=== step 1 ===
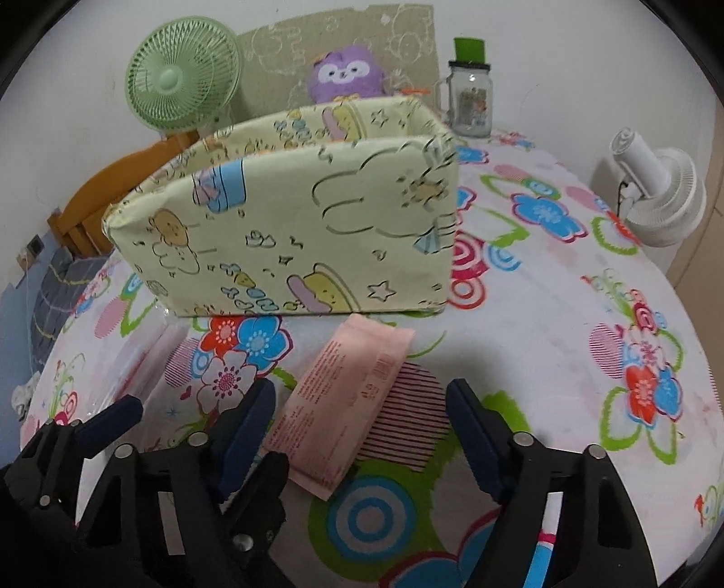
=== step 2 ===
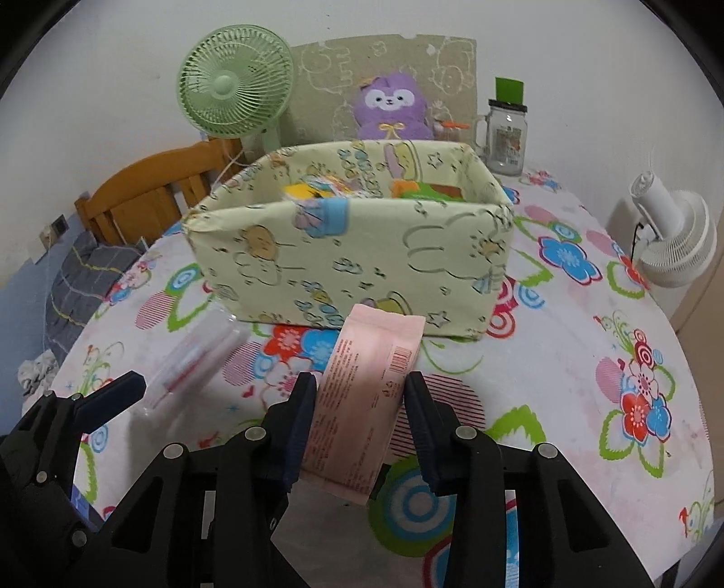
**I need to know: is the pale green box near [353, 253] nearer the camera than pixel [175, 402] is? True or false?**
true

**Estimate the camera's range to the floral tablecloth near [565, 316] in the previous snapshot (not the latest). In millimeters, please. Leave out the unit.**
138

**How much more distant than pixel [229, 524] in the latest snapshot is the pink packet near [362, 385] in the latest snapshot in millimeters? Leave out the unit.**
78

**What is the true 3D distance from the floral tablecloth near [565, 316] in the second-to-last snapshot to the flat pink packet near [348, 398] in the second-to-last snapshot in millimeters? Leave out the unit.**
138

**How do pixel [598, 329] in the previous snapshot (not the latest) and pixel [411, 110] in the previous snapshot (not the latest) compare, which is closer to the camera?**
pixel [598, 329] in the previous snapshot (not the latest)

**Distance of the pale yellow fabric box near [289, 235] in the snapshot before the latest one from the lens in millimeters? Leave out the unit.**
115

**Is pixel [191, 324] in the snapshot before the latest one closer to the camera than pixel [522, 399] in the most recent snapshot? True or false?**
false

